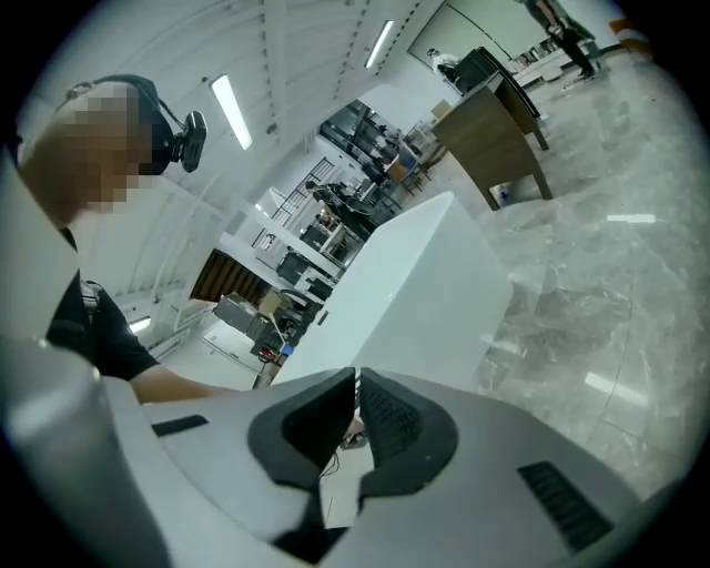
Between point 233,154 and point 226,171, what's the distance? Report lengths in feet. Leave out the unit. 1.0
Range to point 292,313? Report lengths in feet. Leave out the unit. 10.0
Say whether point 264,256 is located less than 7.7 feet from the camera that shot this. no
